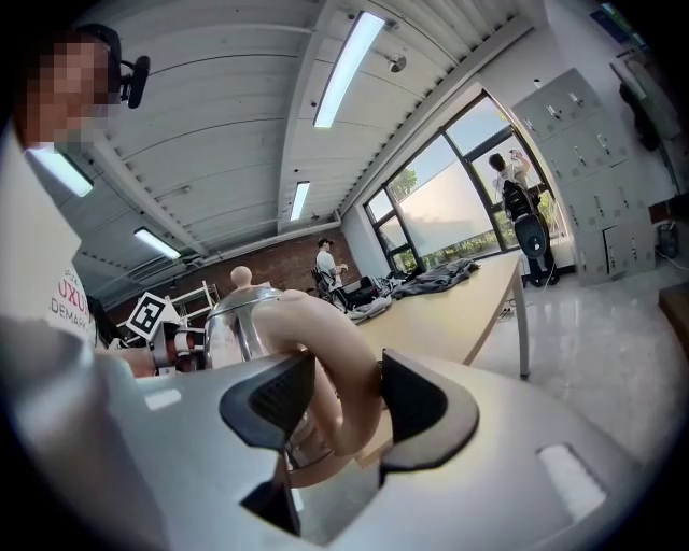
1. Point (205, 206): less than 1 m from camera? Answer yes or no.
no
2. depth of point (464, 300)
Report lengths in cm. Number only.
46.5
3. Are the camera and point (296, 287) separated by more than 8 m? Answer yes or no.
no
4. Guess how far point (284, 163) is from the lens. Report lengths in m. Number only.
1.862
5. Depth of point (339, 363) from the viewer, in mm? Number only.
85
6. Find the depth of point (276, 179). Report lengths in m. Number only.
2.351
